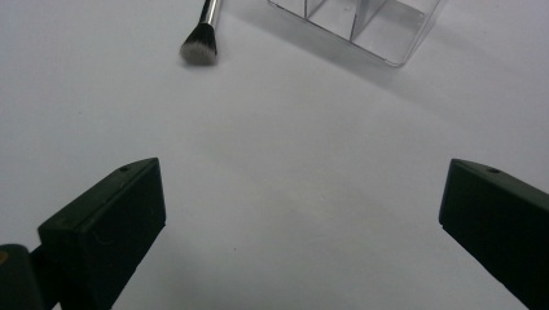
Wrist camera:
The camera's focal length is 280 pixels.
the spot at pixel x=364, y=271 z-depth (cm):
16.1
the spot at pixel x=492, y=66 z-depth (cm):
19.9
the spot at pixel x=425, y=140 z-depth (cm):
18.5
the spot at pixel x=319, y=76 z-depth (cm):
20.9
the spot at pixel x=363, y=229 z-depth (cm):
16.9
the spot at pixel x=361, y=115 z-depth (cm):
19.5
